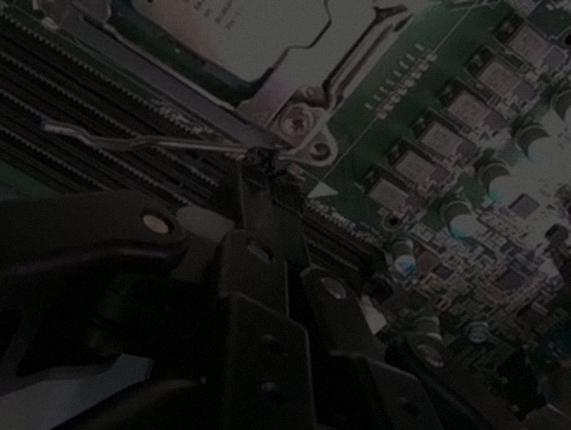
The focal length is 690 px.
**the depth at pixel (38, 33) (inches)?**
6.9 in

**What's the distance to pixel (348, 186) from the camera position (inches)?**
8.0 in

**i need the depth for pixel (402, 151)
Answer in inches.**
7.5 in

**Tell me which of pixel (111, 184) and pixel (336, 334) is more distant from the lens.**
pixel (111, 184)

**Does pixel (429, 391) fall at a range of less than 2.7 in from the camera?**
no

